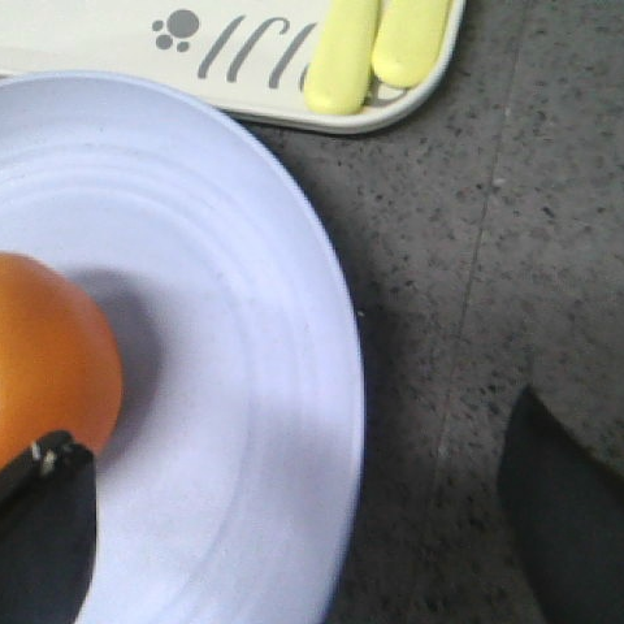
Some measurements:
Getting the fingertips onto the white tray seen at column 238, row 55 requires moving 1 in to the left, 3 in up and 6 in forward.
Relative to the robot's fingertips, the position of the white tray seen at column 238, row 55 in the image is higher.
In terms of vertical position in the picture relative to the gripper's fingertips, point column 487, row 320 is further up.
